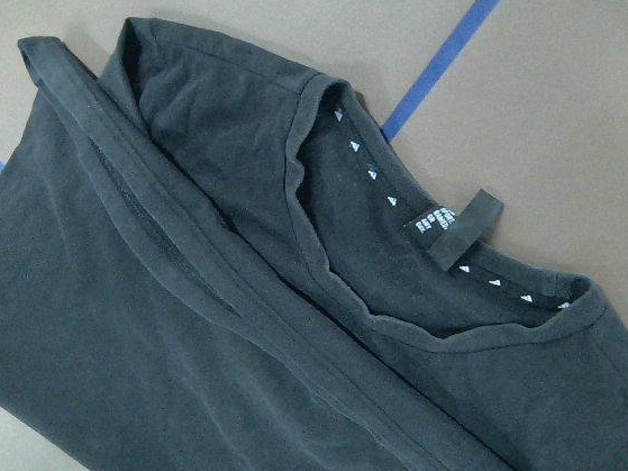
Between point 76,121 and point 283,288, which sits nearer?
point 283,288

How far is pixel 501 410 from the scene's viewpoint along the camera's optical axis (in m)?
0.319

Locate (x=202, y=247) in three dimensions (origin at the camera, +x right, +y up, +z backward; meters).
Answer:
(-0.079, -0.009, -0.372)

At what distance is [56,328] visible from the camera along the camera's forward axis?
0.474 metres

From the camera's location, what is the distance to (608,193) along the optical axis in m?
0.269

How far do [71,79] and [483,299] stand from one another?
1.089ft

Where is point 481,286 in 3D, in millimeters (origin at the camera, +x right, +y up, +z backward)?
(99, -30, -305)

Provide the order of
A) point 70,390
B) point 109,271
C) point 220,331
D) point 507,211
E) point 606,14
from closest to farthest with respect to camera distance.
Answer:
1. point 606,14
2. point 507,211
3. point 220,331
4. point 109,271
5. point 70,390

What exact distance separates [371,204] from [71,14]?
262mm

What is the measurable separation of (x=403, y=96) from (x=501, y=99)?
0.054 metres

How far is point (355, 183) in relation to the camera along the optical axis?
32.2 cm

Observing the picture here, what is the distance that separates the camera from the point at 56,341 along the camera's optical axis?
18.82 inches

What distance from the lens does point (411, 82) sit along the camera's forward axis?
0.296 metres

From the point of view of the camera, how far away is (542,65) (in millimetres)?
267

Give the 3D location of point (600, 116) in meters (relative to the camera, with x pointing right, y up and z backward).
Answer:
(0.147, 0.061, -0.261)

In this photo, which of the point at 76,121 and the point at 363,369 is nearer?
the point at 363,369

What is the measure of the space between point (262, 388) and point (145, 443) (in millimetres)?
151

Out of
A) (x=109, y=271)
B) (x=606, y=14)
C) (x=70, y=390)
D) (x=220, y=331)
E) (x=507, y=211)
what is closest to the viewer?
(x=606, y=14)

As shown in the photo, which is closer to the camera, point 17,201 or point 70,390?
point 17,201

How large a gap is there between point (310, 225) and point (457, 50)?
0.139 m

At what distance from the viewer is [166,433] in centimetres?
45.3

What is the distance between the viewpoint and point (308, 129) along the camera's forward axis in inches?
12.35

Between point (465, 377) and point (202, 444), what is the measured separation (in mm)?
235
